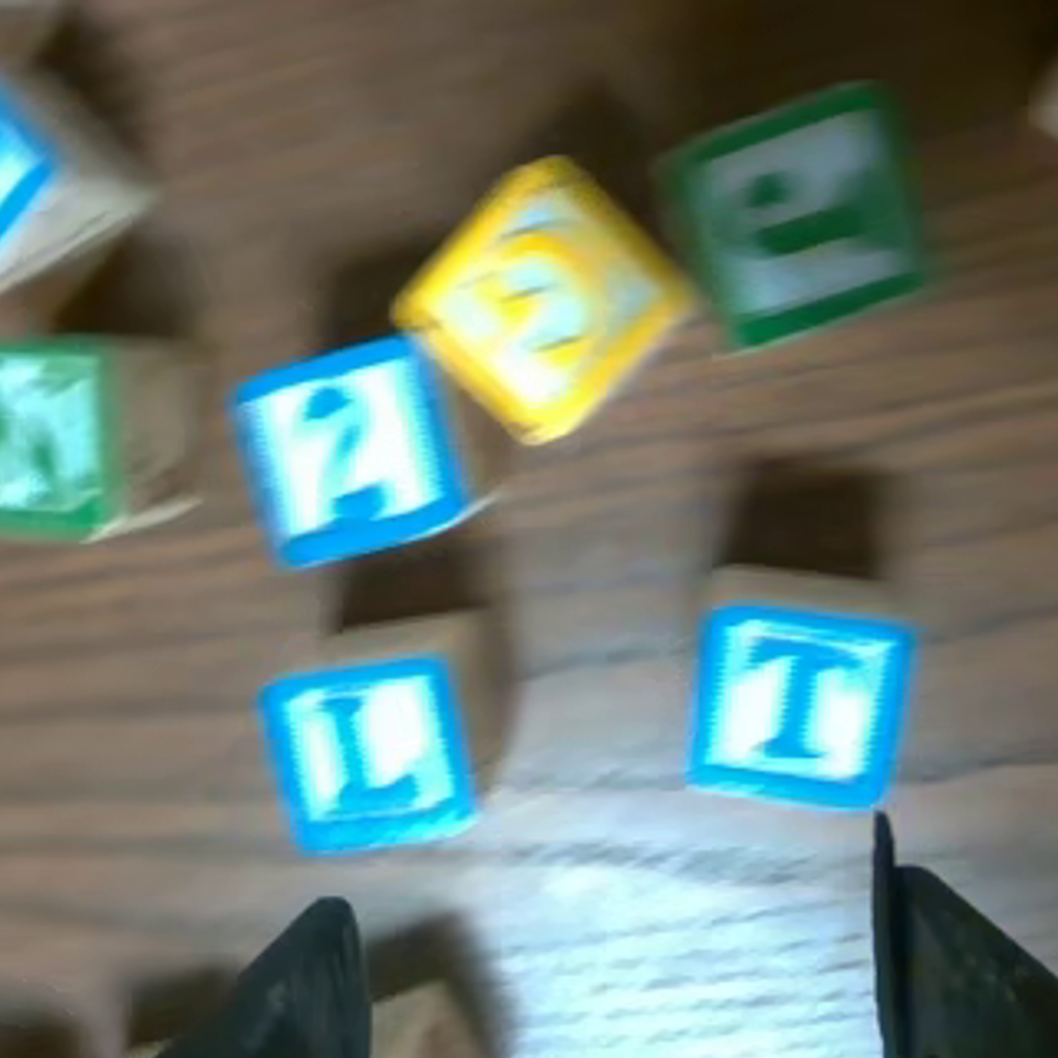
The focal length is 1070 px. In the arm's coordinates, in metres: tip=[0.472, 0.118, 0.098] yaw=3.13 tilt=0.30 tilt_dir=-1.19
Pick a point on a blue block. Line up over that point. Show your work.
Blue block: pixel (367, 739)
Going straight down, the gripper lands at: (664, 691)
Offset right in the image ≈ -0.046 m
Offset up in the image ≈ -0.002 m
Image right, in the arm's axes = (cos(yaw), sin(yaw)) = (cos(3.13), sin(3.13)) = (-1.000, 0.012)
Image up, in the arm's axes = (-sin(yaw), cos(yaw)) = (-0.012, -1.000)
Move = offset right × image right + offset up × image up = -0.046 × (-1.000, 0.012) + (-0.002) × (-0.012, -1.000) = (0.046, 0.001) m
New position = tip + move = (0.472, 0.118) + (0.046, 0.001) = (0.518, 0.119) m
Length of the move = √(0.046² + 0.001²) = 0.046 m
Lined up already (within 0.02 m)? 0.046 ≥ 0.02, so no
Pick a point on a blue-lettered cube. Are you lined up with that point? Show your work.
Blue-lettered cube: pixel (809, 647)
Going straight down, the gripper lands at: (664, 691)
Offset right in the image ≈ 0.024 m
Offset up in the image ≈ 0.016 m
Image right, in the arm's axes = (cos(yaw), sin(yaw)) = (cos(3.13), sin(3.13)) = (-1.000, 0.012)
Image up, in the arm's axes = (-sin(yaw), cos(yaw)) = (-0.012, -1.000)
Move = offset right × image right + offset up × image up = 0.024 × (-1.000, 0.012) + 0.016 × (-0.012, -1.000) = (-0.024, -0.016) m
New position = tip + move = (0.472, 0.118) + (-0.024, -0.016) = (0.448, 0.102) m
Length of the move = √((-0.024)² + (-0.016)²) = 0.029 m
Lined up (within 0.02 m)? 0.029 ≥ 0.02, so no
